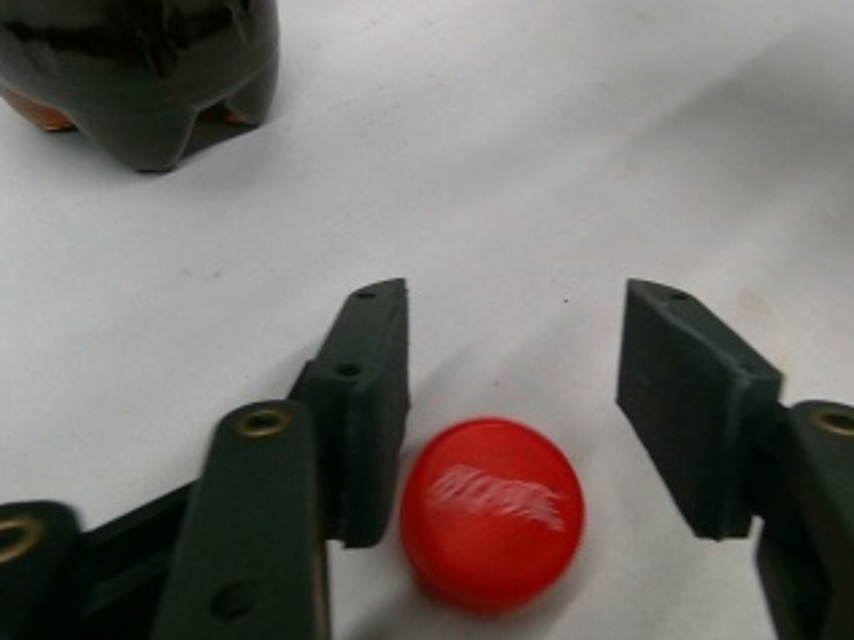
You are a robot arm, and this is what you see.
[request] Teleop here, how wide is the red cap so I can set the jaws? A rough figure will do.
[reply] around 3cm
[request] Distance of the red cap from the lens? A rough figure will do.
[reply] around 10cm
